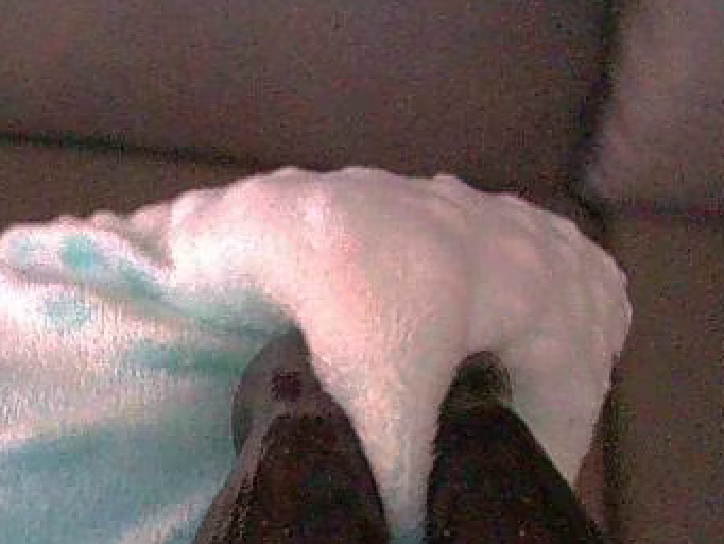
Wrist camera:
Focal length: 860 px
Relative to the camera, the surface at column 204, row 213 sits at a depth of 4.6 inches.
The straight-line distance between the surface at column 204, row 464 and the surface at column 446, row 508 is 1.6 inches.
From the surface at column 32, row 479 to the surface at column 204, row 213 it is 1.6 inches.
The range offset of the surface at column 170, row 474 beyond the surface at column 446, row 508 is 1.1 inches.
The distance between the lens and the surface at column 302, row 24 is 20.1 inches.
